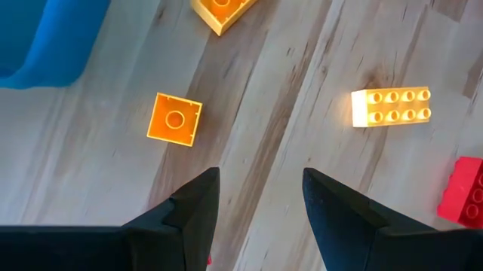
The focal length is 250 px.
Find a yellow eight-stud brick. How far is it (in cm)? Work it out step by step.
Location: (391, 107)
Edges: (352, 109), (428, 105)
Span in the image = sqrt((428 - 352)**2 + (109 - 105)**2) = 76 px
True span ~ 6.6 cm
Distance = focal length * true span / span in the image = 250 * 6.6 / 76 = 21.7 cm
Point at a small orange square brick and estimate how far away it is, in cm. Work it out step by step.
Location: (173, 119)
Edges: (152, 114), (197, 125)
Span in the image = sqrt((197 - 152)**2 + (125 - 114)**2) = 46 px
True span ~ 3.2 cm
Distance = focal length * true span / span in the image = 250 * 3.2 / 46 = 17.4 cm
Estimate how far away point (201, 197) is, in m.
0.076
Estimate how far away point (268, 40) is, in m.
0.209
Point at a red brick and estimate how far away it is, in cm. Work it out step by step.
Location: (464, 191)
Edges: (459, 157), (459, 223)
Span in the image = 223 - 157 = 66 px
True span ~ 6.6 cm
Distance = focal length * true span / span in the image = 250 * 6.6 / 66 = 25.0 cm
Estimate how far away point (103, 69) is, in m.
0.185
